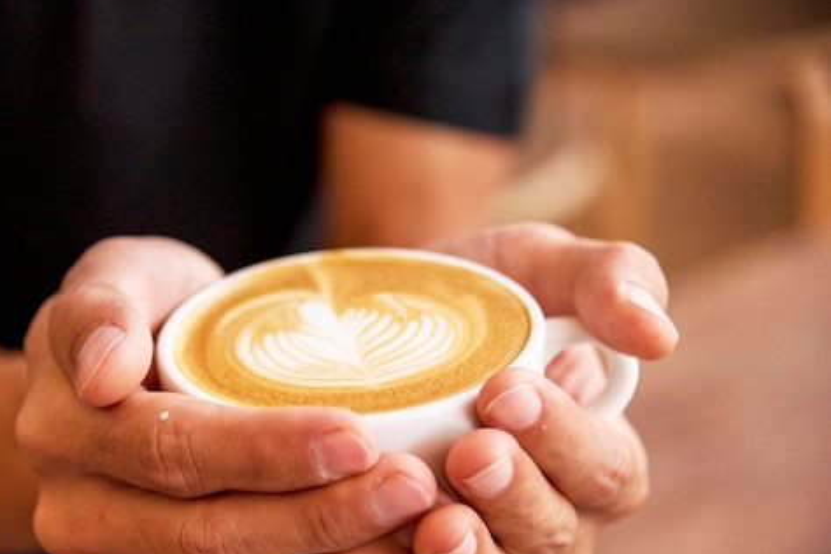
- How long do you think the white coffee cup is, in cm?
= 12.3
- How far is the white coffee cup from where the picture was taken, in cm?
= 42.7
